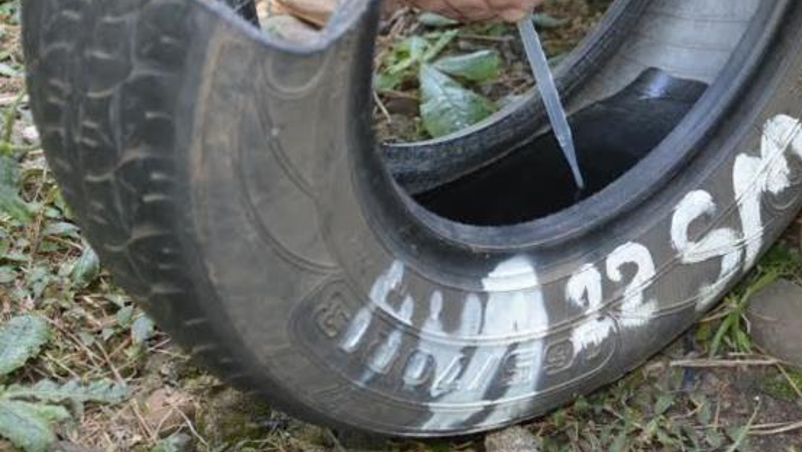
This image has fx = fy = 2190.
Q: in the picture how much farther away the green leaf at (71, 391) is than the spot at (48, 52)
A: approx. 0.21 metres
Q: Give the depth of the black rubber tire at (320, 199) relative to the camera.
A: approx. 1.21 metres
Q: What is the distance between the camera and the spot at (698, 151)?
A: approx. 1.43 metres
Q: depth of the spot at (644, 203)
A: approx. 1.40 metres
